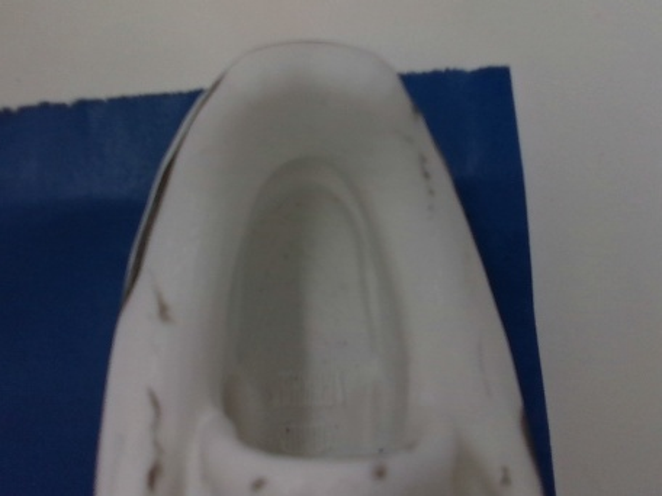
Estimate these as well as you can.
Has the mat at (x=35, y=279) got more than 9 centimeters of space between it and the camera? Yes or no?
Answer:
yes
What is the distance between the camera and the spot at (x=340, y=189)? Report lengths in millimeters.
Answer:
about 111 millimeters
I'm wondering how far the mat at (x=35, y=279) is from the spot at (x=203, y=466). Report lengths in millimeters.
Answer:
about 53 millimeters
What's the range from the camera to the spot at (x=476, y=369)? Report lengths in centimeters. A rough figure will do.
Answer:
about 10 centimeters
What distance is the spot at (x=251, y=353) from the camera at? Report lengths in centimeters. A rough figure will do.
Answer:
about 11 centimeters
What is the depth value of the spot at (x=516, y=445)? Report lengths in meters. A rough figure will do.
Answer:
about 0.10 meters
